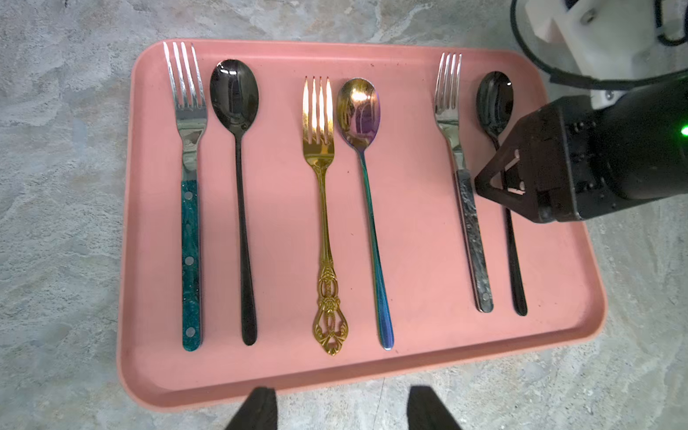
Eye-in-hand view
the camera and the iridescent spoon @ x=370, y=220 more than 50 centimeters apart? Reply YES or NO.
NO.
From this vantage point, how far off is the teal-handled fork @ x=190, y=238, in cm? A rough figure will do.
That's 22 centimeters.
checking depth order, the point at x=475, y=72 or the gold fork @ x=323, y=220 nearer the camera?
Going with the gold fork @ x=323, y=220.
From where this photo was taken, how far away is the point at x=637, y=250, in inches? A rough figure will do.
About 11 inches.
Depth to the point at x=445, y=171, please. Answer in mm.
It's about 273 millimeters away.
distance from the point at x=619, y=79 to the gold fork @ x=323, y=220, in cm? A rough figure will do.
21 centimeters
